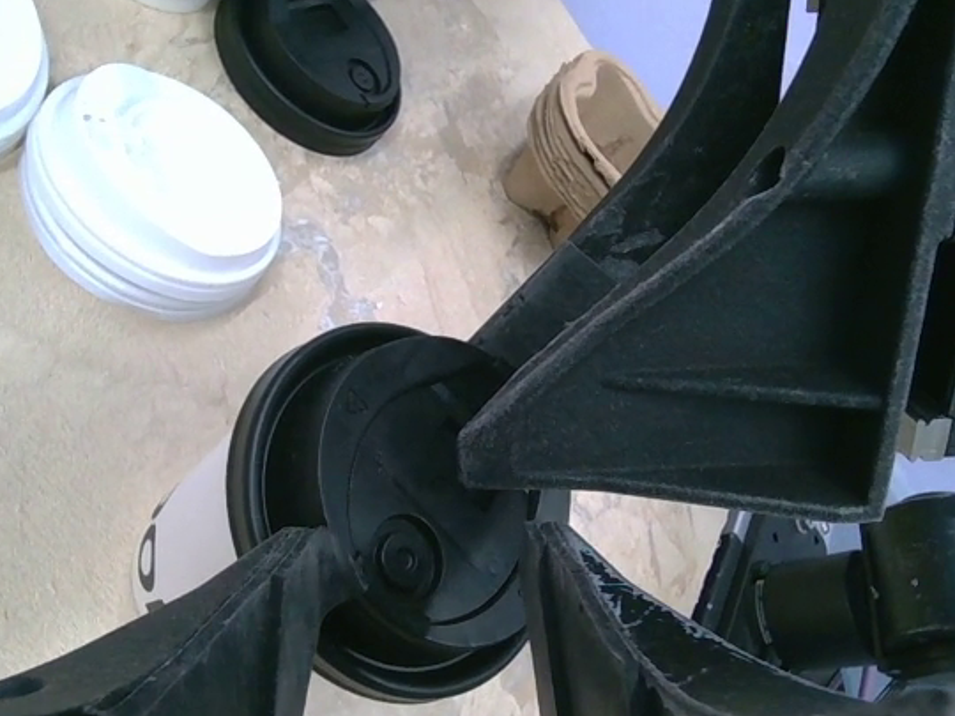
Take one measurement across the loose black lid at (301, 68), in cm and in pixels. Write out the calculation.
True span ≈ 8.1 cm
Edges: (225, 68), (400, 68)
Span in pixels = 400 − 225 = 175 px
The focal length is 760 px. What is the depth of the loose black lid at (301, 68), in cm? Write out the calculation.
Distance = focal length × true span / span in pixels = 760 × 8.1 / 175 = 35.2 cm
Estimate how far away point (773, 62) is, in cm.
16.5
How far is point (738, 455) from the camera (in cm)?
14.9
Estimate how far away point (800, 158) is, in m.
0.118
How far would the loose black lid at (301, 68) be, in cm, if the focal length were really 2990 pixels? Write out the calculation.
Distance = focal length × true span / span in pixels = 2990 × 8.1 / 175 = 138.4 cm
